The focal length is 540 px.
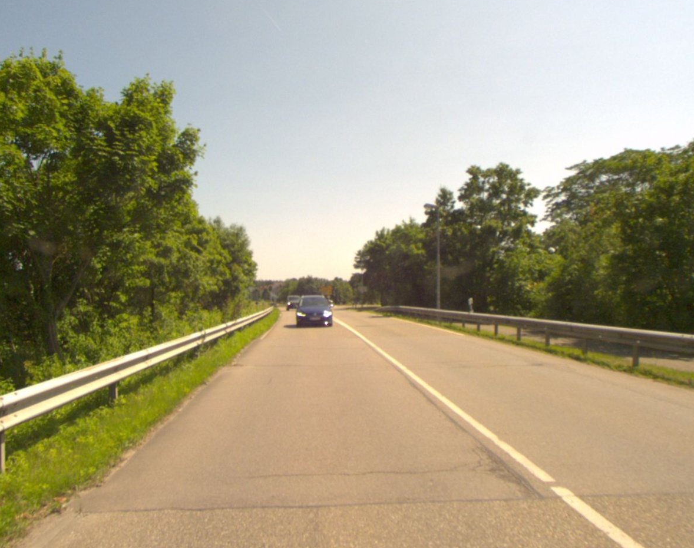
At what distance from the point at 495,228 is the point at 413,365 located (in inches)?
1046

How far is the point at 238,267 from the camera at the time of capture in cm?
4906

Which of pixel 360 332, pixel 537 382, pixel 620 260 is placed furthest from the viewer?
pixel 360 332

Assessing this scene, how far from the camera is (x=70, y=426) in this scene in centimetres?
620

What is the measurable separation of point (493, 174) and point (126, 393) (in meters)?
37.6

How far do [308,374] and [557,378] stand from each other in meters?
4.71

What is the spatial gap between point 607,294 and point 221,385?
57.7ft

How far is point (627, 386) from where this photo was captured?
29.8 ft

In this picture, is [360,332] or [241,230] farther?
[241,230]

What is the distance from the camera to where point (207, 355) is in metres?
13.6

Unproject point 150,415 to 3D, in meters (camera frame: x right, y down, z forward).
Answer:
(-2.66, 1.91, 6.96)

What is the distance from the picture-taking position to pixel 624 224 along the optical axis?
767 inches

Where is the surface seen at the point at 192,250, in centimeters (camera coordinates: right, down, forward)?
(-820, -122, 2774)

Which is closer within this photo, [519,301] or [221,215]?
[519,301]

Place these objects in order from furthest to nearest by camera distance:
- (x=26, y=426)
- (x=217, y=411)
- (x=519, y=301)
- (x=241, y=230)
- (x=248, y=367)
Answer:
(x=241, y=230) > (x=519, y=301) > (x=248, y=367) > (x=217, y=411) > (x=26, y=426)

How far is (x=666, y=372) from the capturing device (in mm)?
11282

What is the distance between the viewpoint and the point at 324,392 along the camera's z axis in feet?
29.6

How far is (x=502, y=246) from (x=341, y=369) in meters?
27.3

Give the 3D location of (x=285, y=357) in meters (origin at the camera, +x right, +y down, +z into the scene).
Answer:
(-1.67, 2.22, 13.92)

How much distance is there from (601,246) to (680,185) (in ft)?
25.0

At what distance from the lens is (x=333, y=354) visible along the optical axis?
1423 cm

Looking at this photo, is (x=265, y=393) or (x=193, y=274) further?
(x=193, y=274)

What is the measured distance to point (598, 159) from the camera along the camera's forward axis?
6959cm
